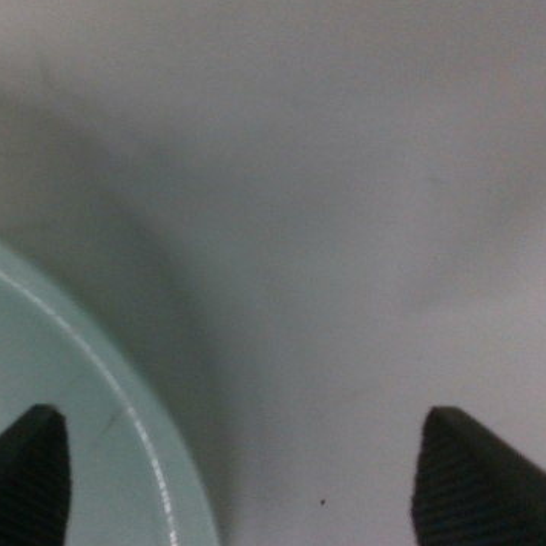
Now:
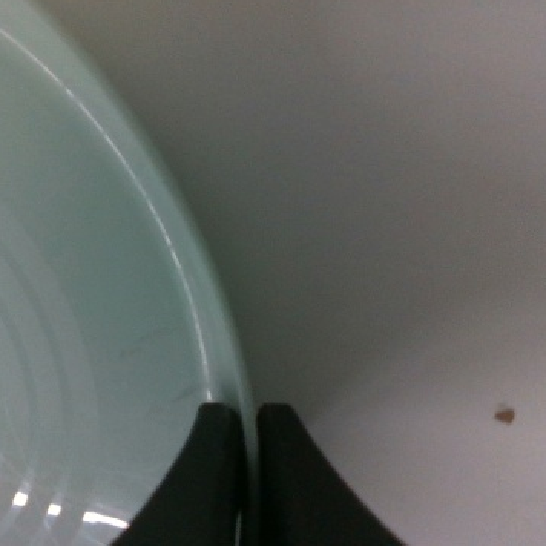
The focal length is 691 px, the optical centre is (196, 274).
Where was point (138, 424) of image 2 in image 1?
out of view
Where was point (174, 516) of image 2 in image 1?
on the gripper
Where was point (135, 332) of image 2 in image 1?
out of view
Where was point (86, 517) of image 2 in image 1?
out of view
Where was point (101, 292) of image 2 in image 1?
out of view
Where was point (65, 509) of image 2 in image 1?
out of view
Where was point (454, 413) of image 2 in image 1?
out of view
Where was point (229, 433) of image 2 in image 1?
on the gripper
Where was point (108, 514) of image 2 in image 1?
out of view
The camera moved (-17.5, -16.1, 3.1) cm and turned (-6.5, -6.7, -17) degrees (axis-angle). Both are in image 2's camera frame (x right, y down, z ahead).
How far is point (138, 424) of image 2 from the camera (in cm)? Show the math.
In image 1: out of view, so can't triangulate
Depth by eye ≈ 12.4 cm
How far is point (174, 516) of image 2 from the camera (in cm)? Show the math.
In image 1: it moves with the camera, so can't triangulate
Depth by eye ≈ 8.1 cm
